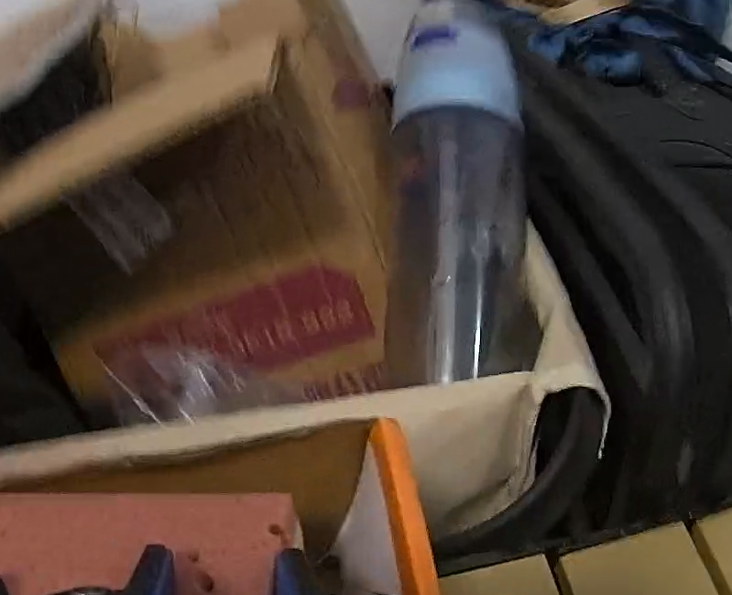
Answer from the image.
Input: Depth ordering question: the black case at pixel (706,294) in front of the blue cap at pixel (457,69) relative to the camera? (yes/no)
Output: Yes
Input: quick q: pixel (2,527) farther from cam than pixel (567,381)? (yes/no)
Output: No
Input: dist pixel (567,381) to the blue cap at pixel (457,69)?
Output: Straight line: 0.171m.
Input: Distance between the black case at pixel (706,294) and pixel (23,243) please
Output: I get 0.337m.
Input: Tell me how far into the scene pixel (188,212) sits, measured from the camera.
Output: The camera is 0.351m from pixel (188,212).
Input: How far does pixel (324,210) lie from the point of view of this shot?
Output: About 0.346m from the camera.
Input: In this picture, how far from the camera is pixel (131,420)?
Output: Roughly 0.320m from the viewpoint.
